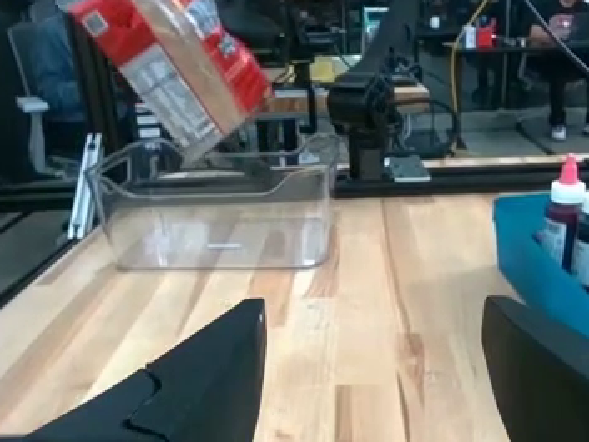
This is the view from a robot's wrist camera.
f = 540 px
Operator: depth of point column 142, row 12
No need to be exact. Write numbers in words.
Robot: Three hundred fifty-seven millimetres
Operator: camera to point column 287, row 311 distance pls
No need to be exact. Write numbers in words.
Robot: Four hundred seventy-eight millimetres
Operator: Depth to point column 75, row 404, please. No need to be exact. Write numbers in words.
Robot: Three hundred eighty-two millimetres
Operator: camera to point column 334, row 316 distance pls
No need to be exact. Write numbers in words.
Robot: Four hundred sixty-five millimetres
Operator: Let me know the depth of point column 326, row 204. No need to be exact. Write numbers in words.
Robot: Five hundred thirty-nine millimetres
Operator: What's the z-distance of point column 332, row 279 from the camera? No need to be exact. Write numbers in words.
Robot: Five hundred thirty millimetres
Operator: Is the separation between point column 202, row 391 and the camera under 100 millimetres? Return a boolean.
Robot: True
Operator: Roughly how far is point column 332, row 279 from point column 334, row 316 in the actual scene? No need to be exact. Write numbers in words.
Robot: Sixty-nine millimetres
